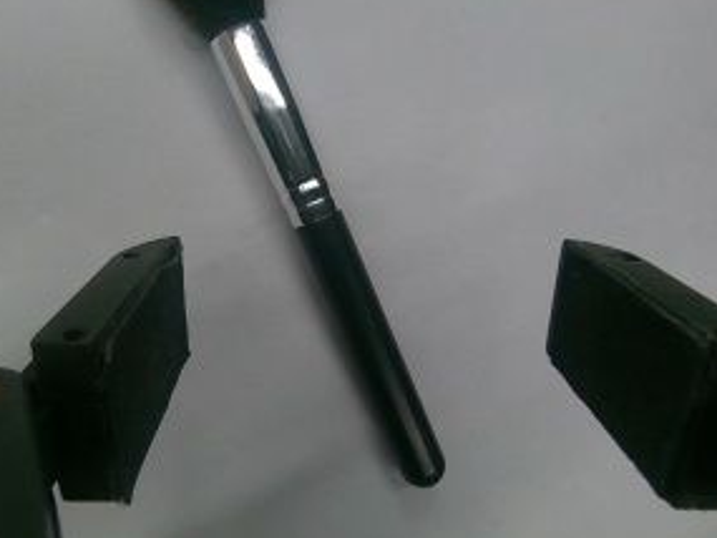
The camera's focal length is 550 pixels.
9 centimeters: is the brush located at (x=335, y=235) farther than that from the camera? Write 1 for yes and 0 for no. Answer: 1
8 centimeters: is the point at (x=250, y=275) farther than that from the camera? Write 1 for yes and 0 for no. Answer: 1
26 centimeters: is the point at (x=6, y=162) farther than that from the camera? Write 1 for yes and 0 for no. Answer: 0
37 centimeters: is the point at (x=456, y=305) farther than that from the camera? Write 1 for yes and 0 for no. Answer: 0
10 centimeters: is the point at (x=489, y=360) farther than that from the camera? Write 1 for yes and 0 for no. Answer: 1
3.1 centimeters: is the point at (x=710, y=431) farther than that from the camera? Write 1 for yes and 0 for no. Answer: 1
